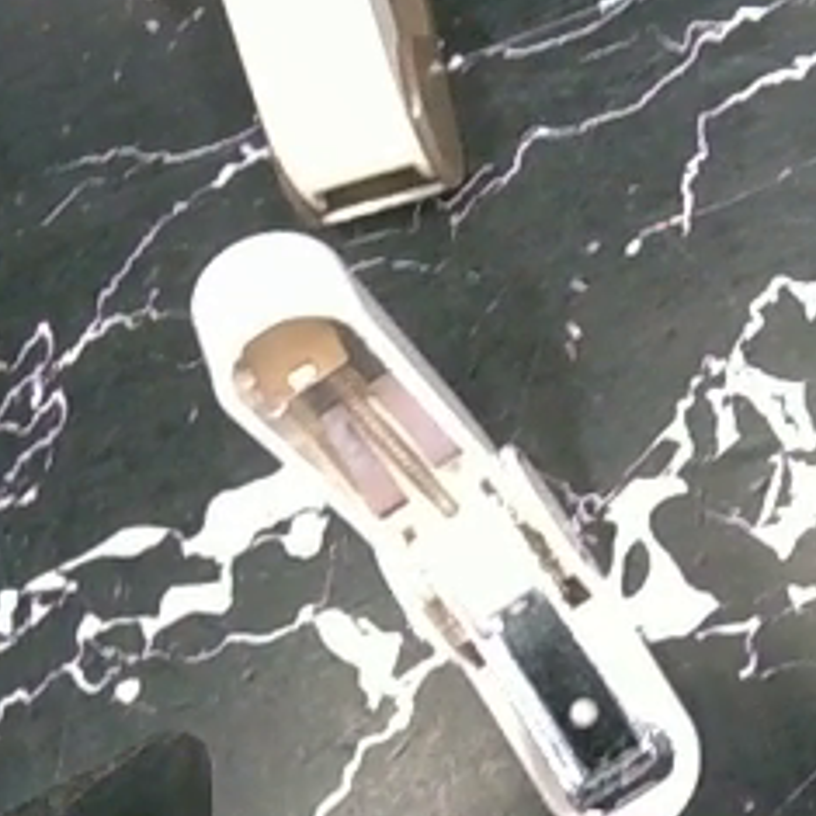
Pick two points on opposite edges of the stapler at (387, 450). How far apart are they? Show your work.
Actual size ≈ 11.3 cm
Edges: (225, 250), (680, 811)
Size in pixels = √((680 - 225)² + (811 - 250)²) = 722 px
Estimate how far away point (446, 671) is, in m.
0.239
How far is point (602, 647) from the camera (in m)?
0.227
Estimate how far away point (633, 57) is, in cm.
24.0
